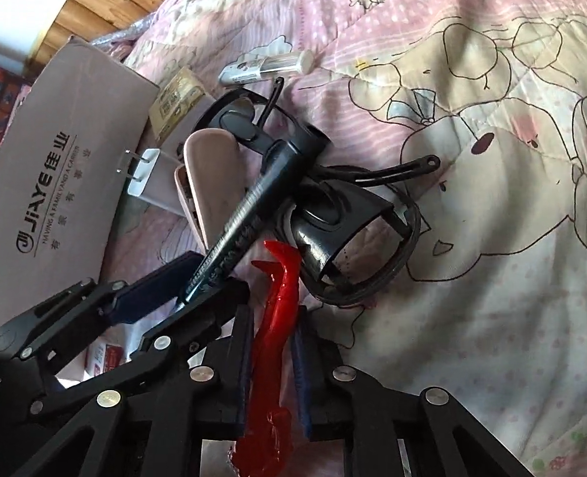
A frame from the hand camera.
point (104,18) z-depth: 45.3 cm
depth reading for point (434,160): 11.0 cm
point (164,49)/point (389,374) closer to camera: point (389,374)
point (280,33) camera range: 19.7 cm
sensor-to-point (401,47) distance: 13.3 cm
point (393,167) camera depth: 11.4 cm
